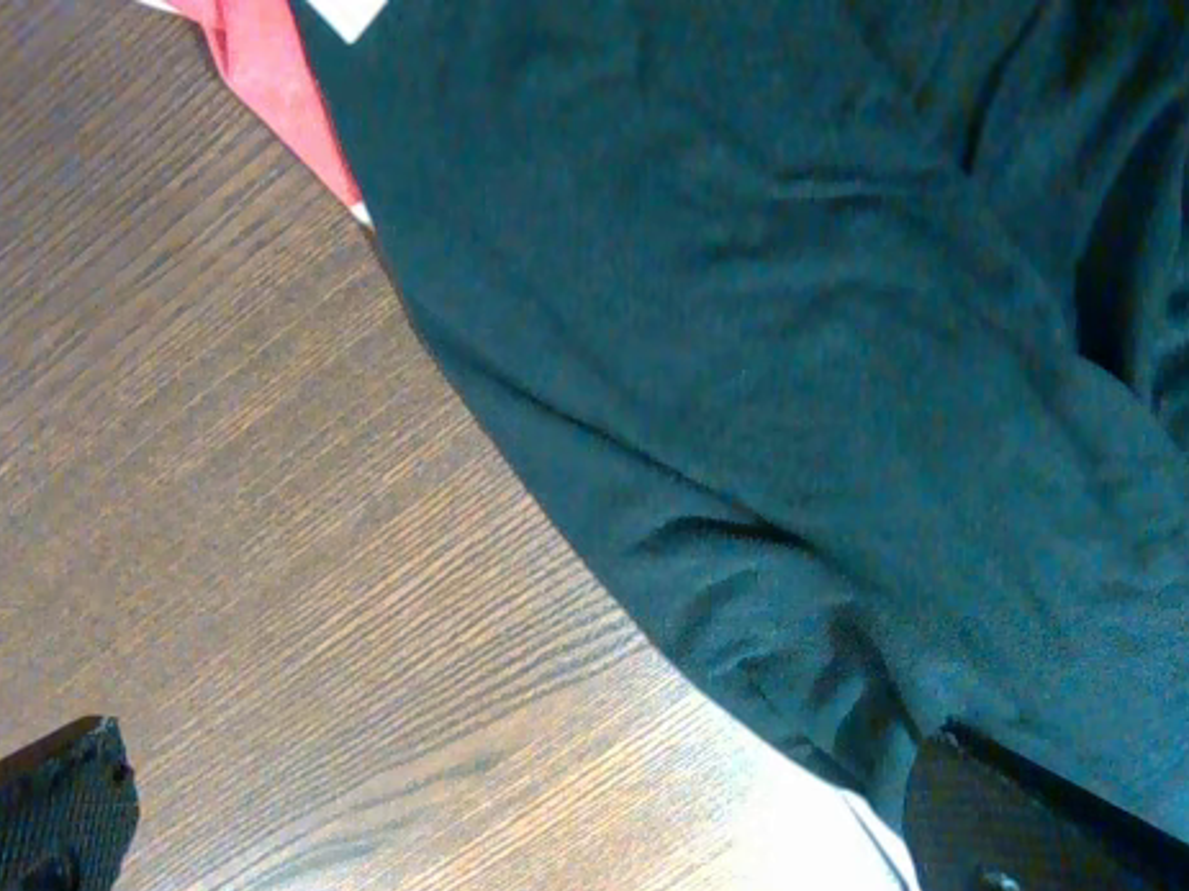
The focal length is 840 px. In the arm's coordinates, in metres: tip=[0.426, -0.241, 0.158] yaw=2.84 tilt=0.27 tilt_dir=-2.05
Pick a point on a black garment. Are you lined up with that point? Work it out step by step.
Black garment: pixel (871, 319)
Spot straight below the gripper: (495, 485)
Offset right in the image ≈ 0.111 m
Offset up in the image ≈ 0.050 m
Image right, in the arm's axes = (cos(yaw), sin(yaw)) = (cos(2.84), sin(2.84)) = (-0.955, 0.297)
Image up, in the arm's axes = (-sin(yaw), cos(yaw)) = (-0.297, -0.955)
Move = offset right × image right + offset up × image up = 0.111 × (-0.955, 0.297) + 0.050 × (-0.297, -0.955) = (-0.121, -0.015) m
Target = tip + move = (0.426, -0.241) + (-0.121, -0.015) = (0.305, -0.256) m
Distance to move = √((-0.121)² + (-0.015)²) = 0.122 m
Lined up (within 0.02 m)? 0.122 ≥ 0.02, so no
